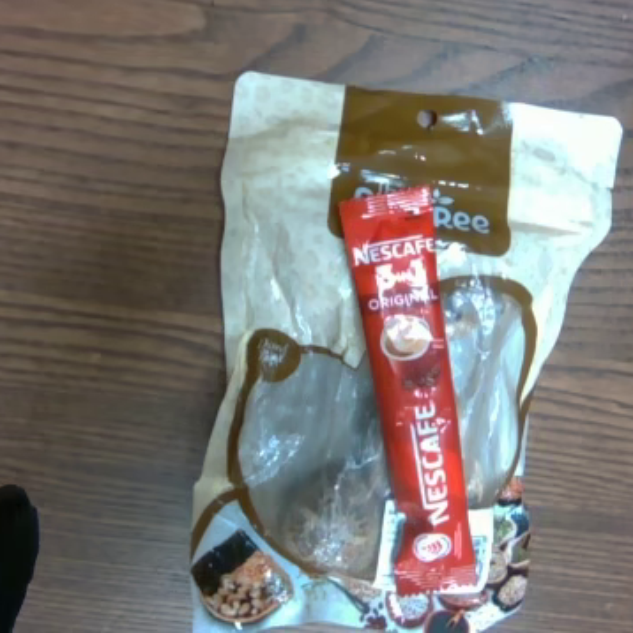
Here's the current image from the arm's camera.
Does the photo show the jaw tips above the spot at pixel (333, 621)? yes
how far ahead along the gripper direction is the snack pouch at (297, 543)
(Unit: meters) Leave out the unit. 0.10
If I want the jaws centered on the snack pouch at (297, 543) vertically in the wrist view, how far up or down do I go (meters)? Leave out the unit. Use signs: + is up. -0.11
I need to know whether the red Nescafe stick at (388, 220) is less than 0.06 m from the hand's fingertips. no
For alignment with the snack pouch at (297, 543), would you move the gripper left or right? left
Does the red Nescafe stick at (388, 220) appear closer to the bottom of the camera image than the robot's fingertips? no
